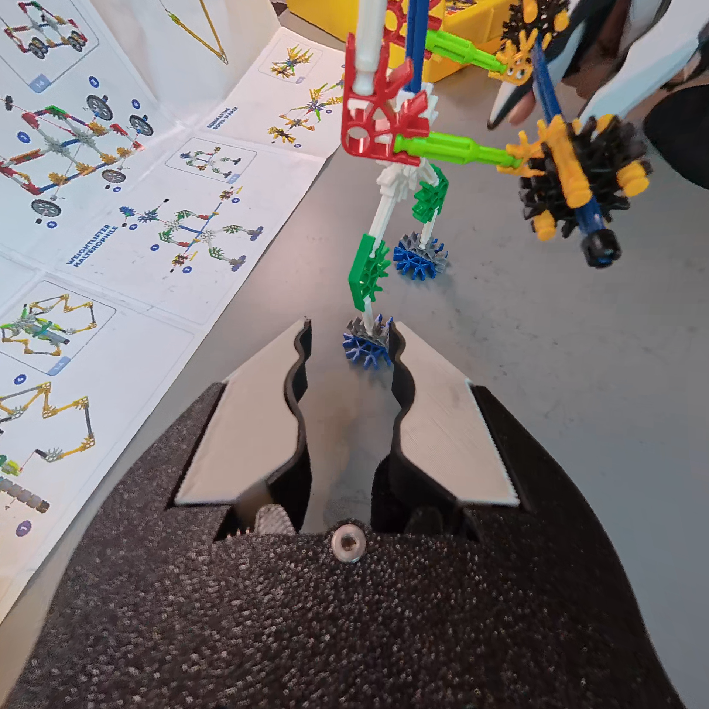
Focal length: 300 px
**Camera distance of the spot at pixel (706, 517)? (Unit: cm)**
14.2 centimetres

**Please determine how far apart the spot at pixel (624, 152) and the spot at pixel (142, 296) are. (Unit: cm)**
25.7 centimetres

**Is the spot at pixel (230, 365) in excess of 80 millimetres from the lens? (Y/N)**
Y

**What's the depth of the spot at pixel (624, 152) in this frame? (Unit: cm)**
7.7 centimetres

